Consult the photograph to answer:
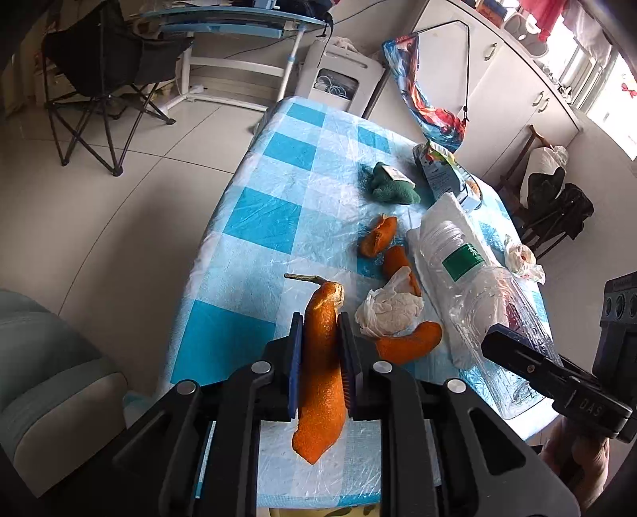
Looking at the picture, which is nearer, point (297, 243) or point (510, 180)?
point (297, 243)

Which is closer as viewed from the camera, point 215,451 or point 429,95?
point 215,451

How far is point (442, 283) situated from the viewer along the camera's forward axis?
189 millimetres

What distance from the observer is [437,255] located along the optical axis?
0.19 meters

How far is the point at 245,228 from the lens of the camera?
18.4 centimetres

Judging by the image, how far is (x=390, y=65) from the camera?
2.578 ft

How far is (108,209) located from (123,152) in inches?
9.66

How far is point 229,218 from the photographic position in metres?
0.18

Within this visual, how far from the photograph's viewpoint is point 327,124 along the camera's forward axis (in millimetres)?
322

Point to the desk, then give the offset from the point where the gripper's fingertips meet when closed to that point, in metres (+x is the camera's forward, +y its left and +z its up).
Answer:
(254,222), offset (0.060, 0.049, 0.063)

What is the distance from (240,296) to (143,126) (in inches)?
48.06

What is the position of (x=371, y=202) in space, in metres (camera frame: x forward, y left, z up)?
(0.254, -0.059, 0.060)

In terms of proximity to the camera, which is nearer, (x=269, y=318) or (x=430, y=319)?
(x=269, y=318)

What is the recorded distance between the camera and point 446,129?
3.132 feet

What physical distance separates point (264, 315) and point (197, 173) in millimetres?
815

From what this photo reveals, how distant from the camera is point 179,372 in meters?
0.11

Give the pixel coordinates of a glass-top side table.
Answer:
(238, 20)

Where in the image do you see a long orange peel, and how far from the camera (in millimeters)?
[321,381], 97 millimeters

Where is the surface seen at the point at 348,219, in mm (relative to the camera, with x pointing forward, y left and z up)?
(227, -29, 37)

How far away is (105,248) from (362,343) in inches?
30.27
